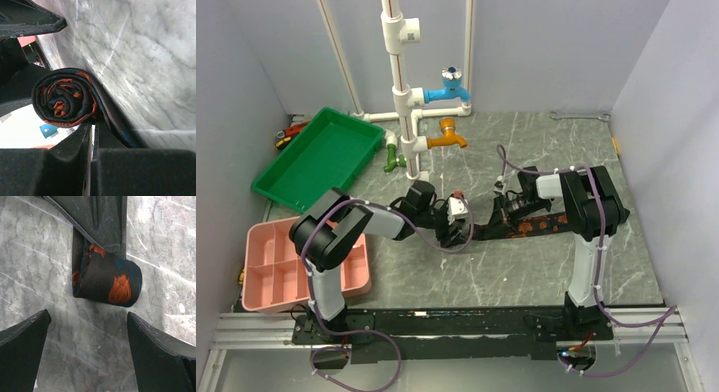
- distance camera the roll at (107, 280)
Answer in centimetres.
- 12.5 cm
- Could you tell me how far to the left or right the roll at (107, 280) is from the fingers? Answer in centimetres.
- right: 1.5 cm
